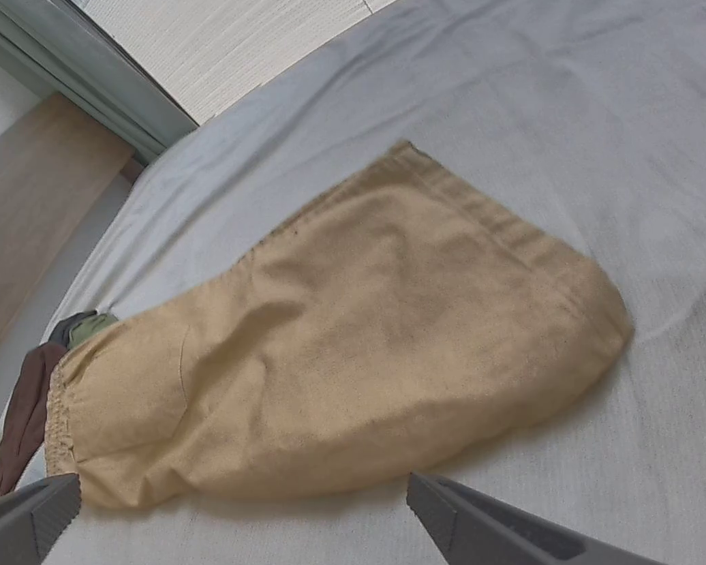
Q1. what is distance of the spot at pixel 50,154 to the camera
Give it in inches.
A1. That's 33 in.

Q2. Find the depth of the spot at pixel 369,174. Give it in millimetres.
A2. 328 mm.

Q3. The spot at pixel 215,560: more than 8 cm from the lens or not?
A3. Yes

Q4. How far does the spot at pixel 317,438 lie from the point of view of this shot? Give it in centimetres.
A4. Looks like 17 cm.

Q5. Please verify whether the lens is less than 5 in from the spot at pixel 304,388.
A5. No

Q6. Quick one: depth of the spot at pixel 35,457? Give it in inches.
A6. About 11 in from the camera.

